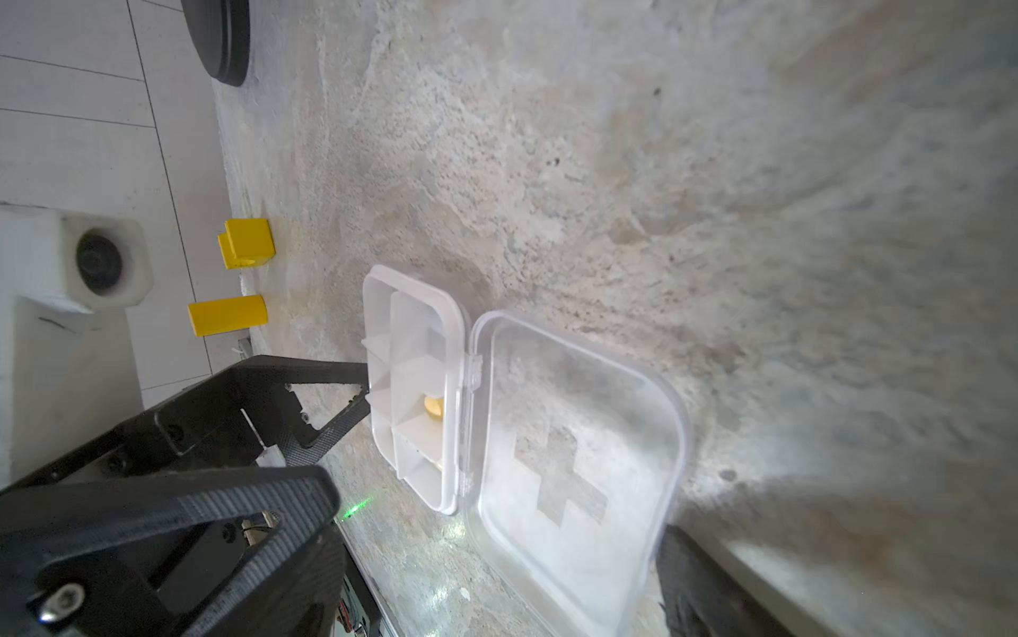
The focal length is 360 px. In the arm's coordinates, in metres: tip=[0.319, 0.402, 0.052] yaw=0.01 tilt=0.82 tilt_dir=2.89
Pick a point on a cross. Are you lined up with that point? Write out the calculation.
Cross: at (549, 461)
Spot straight below the gripper: (571, 480)
Error right in the picture ≈ -0.009 m
Error up in the picture ≈ 0.002 m
Picture right, in the arm's axes = (cos(yaw), sin(yaw)) = (cos(0.01), sin(0.01)) = (1.000, 0.010)
Picture up, in the arm's axes = (-sin(yaw), cos(yaw)) = (-0.010, 1.000)
Move = error right × picture right + error up × picture up = -0.009 × (1.000, 0.010) + 0.002 × (-0.010, 1.000) = (-0.009, 0.002) m
New position = tip + move = (0.319, 0.402) + (-0.009, 0.002) = (0.310, 0.404) m
Length of the move = √((-0.009)² + 0.002²) = 0.009 m
Lined up (within 0.02 m)? 0.009 < 0.02, so yes
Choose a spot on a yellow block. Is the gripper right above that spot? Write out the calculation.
Yellow block: at (238, 312)
Spot straight below the gripper: (571, 480)
Error right in the picture ≈ -0.384 m
Error up in the picture ≈ -0.003 m
Picture right, in the arm's axes = (cos(yaw), sin(yaw)) = (cos(0.01), sin(0.01)) = (1.000, 0.010)
Picture up, in the arm's axes = (-sin(yaw), cos(yaw)) = (-0.010, 1.000)
Move = error right × picture right + error up × picture up = -0.384 × (1.000, 0.010) + (-0.003) × (-0.010, 1.000) = (-0.384, -0.007) m
New position = tip + move = (0.319, 0.402) + (-0.384, -0.007) = (-0.065, 0.395) m
Length of the move = √((-0.384)² + (-0.007)²) = 0.384 m
Lined up (within 0.02 m)? 0.384 ≥ 0.02, so no
